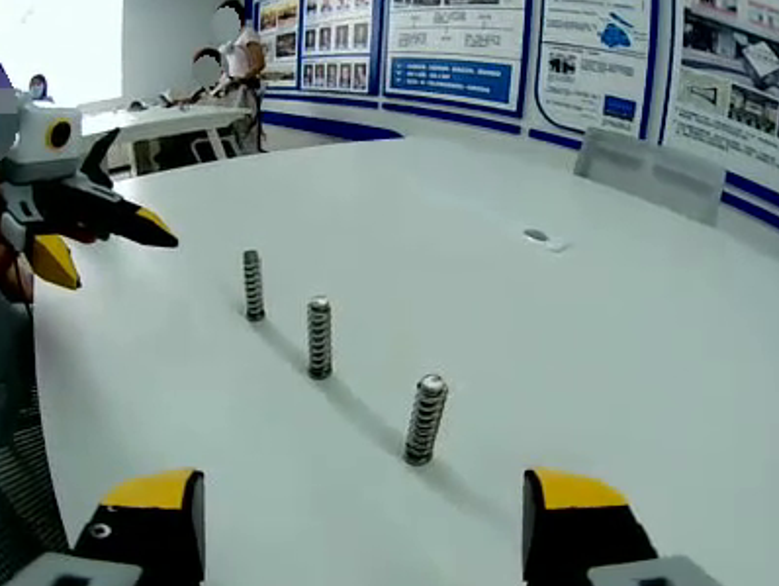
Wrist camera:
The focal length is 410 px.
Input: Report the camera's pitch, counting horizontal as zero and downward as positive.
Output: Around 29 degrees
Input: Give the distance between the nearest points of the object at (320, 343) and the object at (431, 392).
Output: Around 0.079 m
